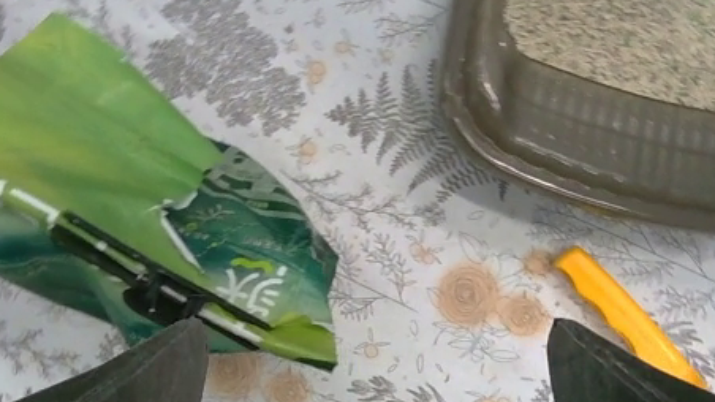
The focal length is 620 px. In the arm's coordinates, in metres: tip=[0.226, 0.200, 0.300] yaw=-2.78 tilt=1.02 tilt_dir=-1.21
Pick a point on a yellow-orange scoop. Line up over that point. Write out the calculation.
Yellow-orange scoop: at (628, 320)
Spot straight below the gripper: (380, 342)
Error right in the picture ~ 0.164 m
Error up in the picture ~ 0.015 m
Picture right, in the arm's axes = (cos(yaw), sin(yaw)) = (cos(-2.78), sin(-2.78)) = (-0.935, -0.354)
Picture up, in the arm's axes = (-sin(yaw), cos(yaw)) = (0.354, -0.935)
Move = error right * picture right + error up * picture up = 0.164 * (-0.935, -0.354) + 0.015 * (0.354, -0.935) = (-0.148, -0.072) m
Target = tip + move = (0.226, 0.200) + (-0.148, -0.072) = (0.078, 0.128) m
Distance to move = sqrt((-0.148)**2 + (-0.072)**2) = 0.165 m
Lined up already (within 0.02 m)? 0.165 >= 0.02, so no
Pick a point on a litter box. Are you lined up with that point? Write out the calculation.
Litter box: at (589, 154)
Spot straight below the gripper: (380, 342)
Error right in the picture ~ 0.123 m
Error up in the picture ~ 0.111 m
Picture right, in the arm's axes = (cos(yaw), sin(yaw)) = (cos(-2.78), sin(-2.78)) = (-0.935, -0.354)
Picture up, in the arm's axes = (-sin(yaw), cos(yaw)) = (0.354, -0.935)
Move = error right * picture right + error up * picture up = 0.123 * (-0.935, -0.354) + 0.111 * (0.354, -0.935) = (-0.076, -0.147) m
Target = tip + move = (0.226, 0.200) + (-0.076, -0.147) = (0.150, 0.053) m
Distance to move = sqrt((-0.076)**2 + (-0.147)**2) = 0.165 m
Lined up (within 0.02 m)? 0.165 >= 0.02, so no
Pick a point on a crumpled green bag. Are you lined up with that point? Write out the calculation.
Crumpled green bag: at (83, 170)
Spot straight below the gripper: (380, 342)
Error right in the picture ~ -0.137 m
Error up in the picture ~ 0.076 m
Picture right, in the arm's axes = (cos(yaw), sin(yaw)) = (cos(-2.78), sin(-2.78)) = (-0.935, -0.354)
Picture up, in the arm's axes = (-sin(yaw), cos(yaw)) = (0.354, -0.935)
Move = error right * picture right + error up * picture up = -0.137 * (-0.935, -0.354) + 0.076 * (0.354, -0.935) = (0.155, -0.023) m
Target = tip + move = (0.226, 0.200) + (0.155, -0.023) = (0.381, 0.177) m
Distance to move = sqrt(0.155**2 + (-0.023)**2) = 0.157 m
Lined up (within 0.02 m)? 0.157 >= 0.02, so no
